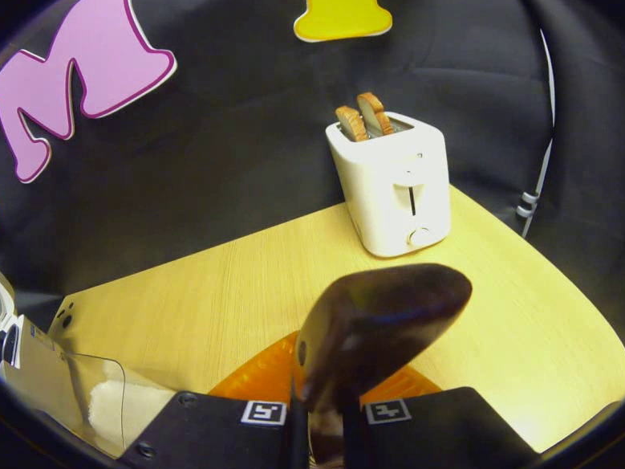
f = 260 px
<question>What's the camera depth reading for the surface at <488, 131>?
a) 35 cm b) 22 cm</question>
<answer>a</answer>
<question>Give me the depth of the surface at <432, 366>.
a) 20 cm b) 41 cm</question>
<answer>a</answer>
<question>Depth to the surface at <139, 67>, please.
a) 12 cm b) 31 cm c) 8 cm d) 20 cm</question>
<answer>d</answer>
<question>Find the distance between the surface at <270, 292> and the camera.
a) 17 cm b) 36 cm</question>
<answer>b</answer>
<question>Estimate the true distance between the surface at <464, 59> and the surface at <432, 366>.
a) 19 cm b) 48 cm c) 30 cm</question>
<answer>b</answer>
